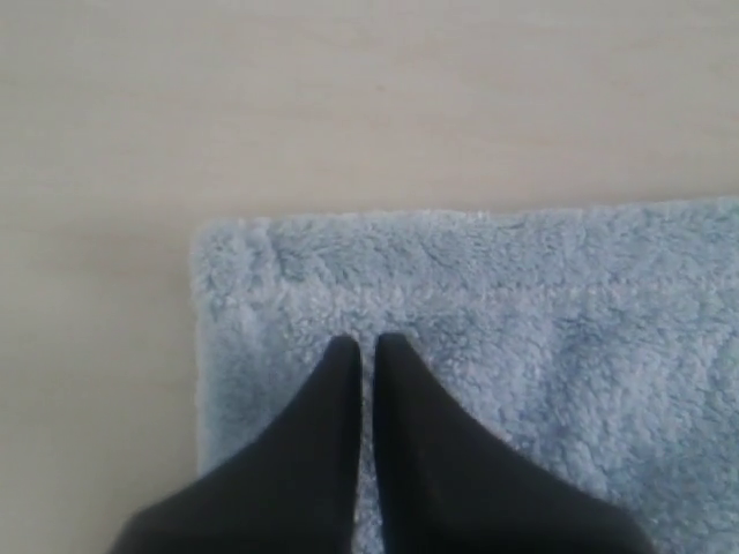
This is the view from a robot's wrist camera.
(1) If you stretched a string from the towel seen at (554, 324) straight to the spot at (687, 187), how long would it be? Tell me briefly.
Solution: Close to 5.7 cm.
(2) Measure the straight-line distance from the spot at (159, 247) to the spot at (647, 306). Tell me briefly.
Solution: Looks like 13.5 cm.
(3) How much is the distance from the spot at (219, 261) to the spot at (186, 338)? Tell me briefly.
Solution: The distance is about 2.2 cm.
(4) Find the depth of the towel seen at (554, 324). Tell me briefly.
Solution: The camera is 15.7 cm from the towel seen at (554, 324).
